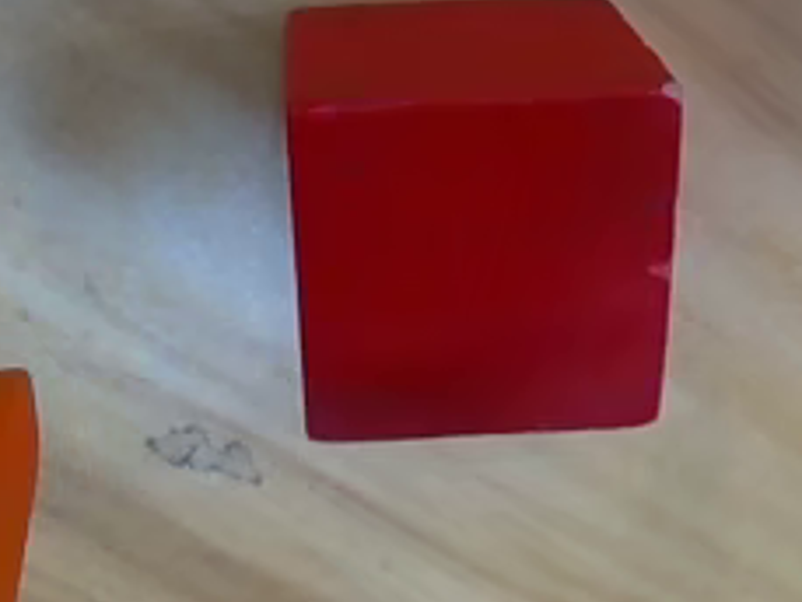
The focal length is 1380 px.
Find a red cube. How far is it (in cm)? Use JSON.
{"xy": [485, 148], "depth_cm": 13.9}
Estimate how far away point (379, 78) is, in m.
0.144
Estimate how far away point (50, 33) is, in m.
0.172
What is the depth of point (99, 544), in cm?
20.9
